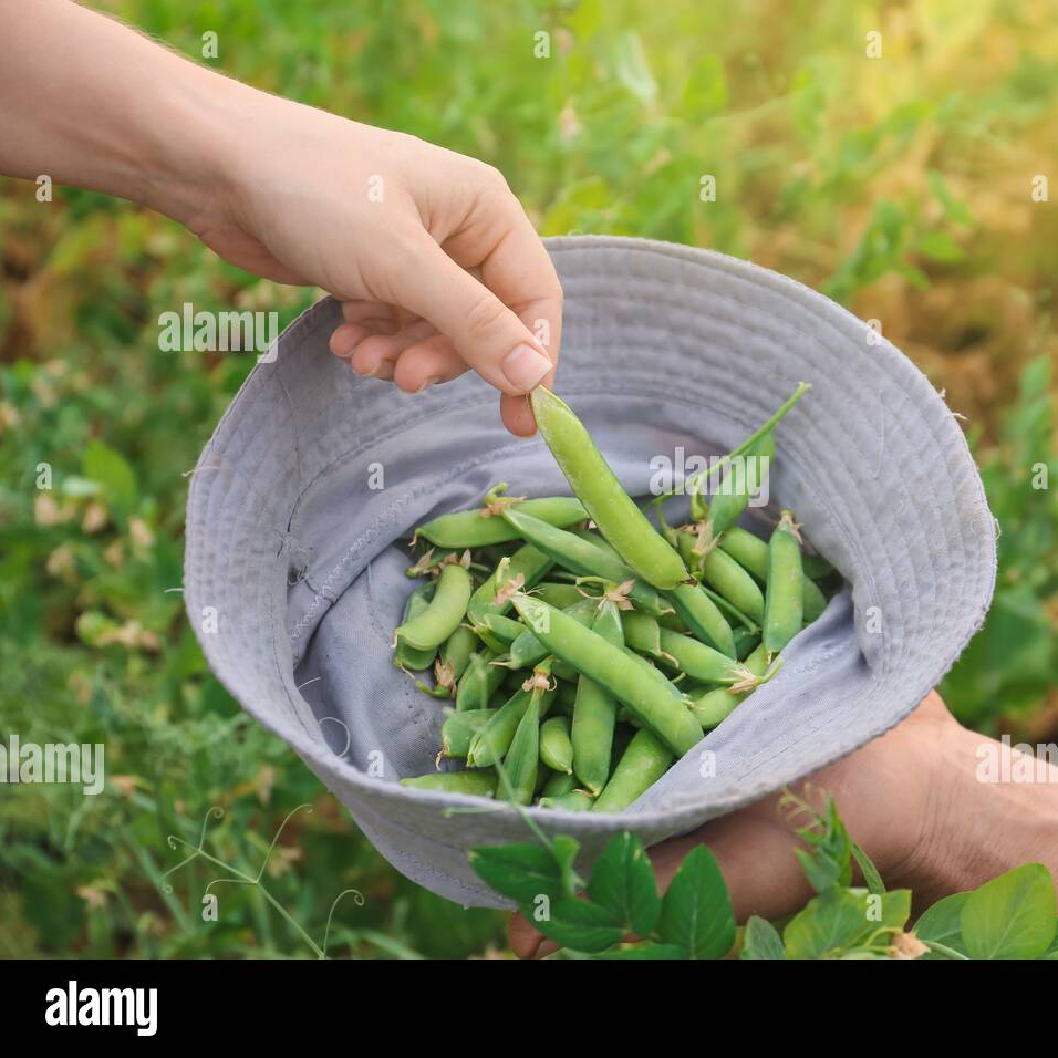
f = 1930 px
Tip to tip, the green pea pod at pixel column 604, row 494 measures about 90mm.
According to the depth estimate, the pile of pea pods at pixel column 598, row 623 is 730mm from the camera.
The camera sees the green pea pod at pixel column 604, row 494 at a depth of 725mm.
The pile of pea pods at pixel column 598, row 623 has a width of 179mm.
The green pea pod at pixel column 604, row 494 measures 16mm across.
